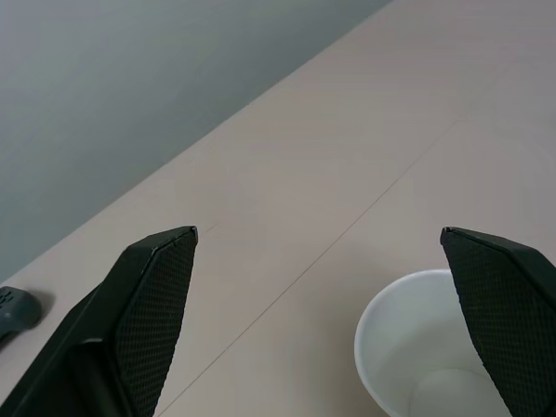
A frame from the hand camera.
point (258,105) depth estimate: 0.636 meters
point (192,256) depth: 0.100 meters
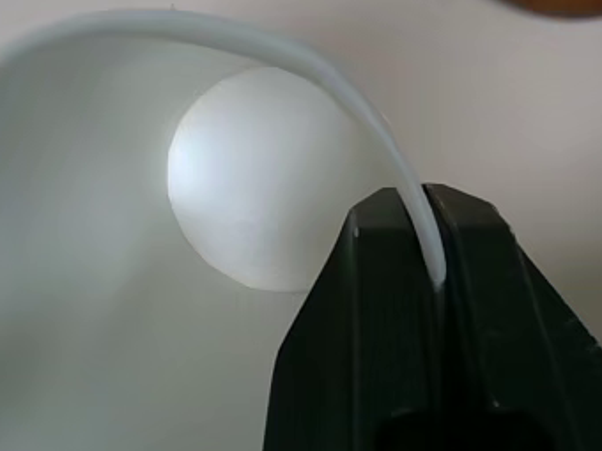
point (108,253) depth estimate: 0.124 meters
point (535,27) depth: 0.226 meters
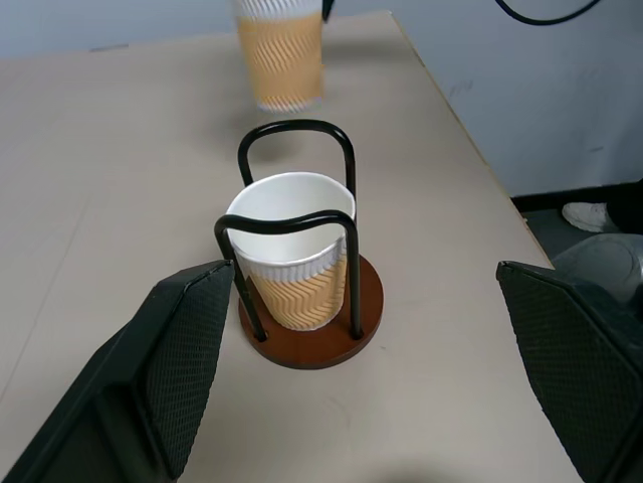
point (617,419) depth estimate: 0.062 meters
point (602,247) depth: 0.498 meters
